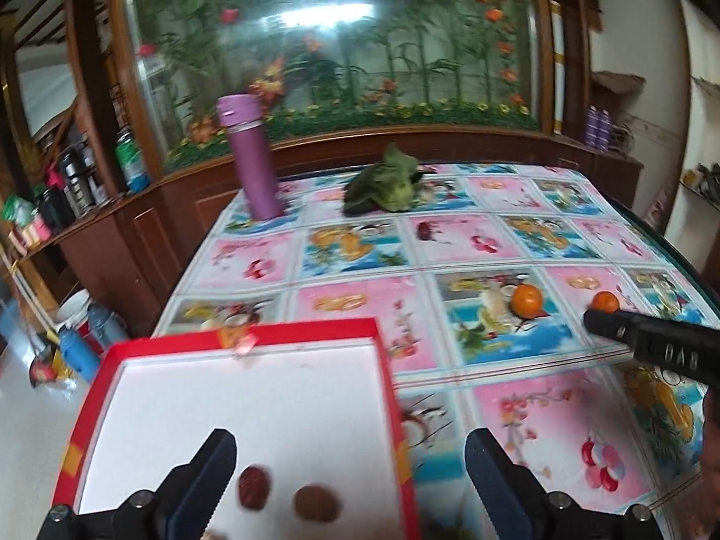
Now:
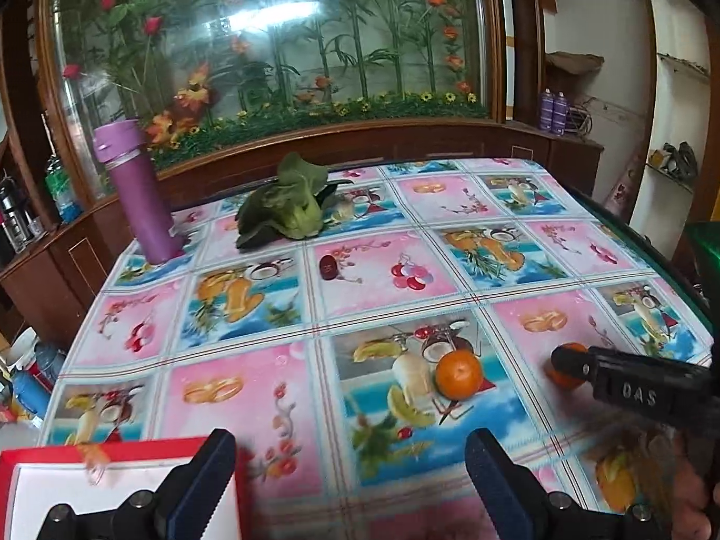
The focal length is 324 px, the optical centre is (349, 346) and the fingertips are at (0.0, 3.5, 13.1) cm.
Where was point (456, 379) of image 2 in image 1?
[527, 300]
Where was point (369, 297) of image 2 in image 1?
[457, 254]
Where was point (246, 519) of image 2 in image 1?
[385, 378]
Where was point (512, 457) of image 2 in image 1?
[566, 358]
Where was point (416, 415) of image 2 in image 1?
[498, 325]
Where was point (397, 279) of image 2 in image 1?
[476, 245]
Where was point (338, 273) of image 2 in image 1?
[431, 237]
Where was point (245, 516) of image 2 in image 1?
[386, 374]
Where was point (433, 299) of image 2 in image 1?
[504, 259]
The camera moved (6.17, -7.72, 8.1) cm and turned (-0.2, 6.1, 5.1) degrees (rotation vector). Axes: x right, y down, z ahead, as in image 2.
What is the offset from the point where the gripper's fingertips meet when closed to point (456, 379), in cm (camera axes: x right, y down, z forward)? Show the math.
Same point in image 1: (527, 300)
Lens distortion: too large to triangulate
Depth ≈ 19.9 cm
Right of the camera ≈ 6.9 cm
Down from the camera ≈ 2.1 cm
From the fingertips = (right, down, depth) - fingertips = (6.9, 2.1, 19.9) - (0.0, 3.5, 13.1) = (6.9, -1.4, 6.8) cm
Would the fingertips close on that exact spot? no
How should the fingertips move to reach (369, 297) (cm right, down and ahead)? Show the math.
Same point in image 1: (457, 254)
Lens distortion: too large to triangulate
Depth ≈ 29.3 cm
Right of the camera = (x - centre x) · depth / focal length = (369 - 349) · 29.3 / 324 = 1.8 cm
Down from the camera = (y - centre y) · depth / focal length = (297 - 346) · 29.3 / 324 = -4.4 cm
From the fingertips = (right, down, depth) - fingertips = (1.8, -4.4, 29.3) - (0.0, 3.5, 13.1) = (1.8, -7.9, 16.2) cm
Would the fingertips close on that exact spot? no
